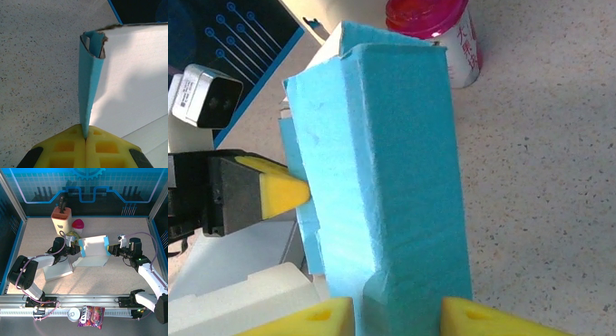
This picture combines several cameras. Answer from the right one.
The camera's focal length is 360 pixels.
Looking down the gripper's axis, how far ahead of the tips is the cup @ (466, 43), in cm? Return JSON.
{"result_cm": 34.1}
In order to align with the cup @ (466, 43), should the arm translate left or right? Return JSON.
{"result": "right"}
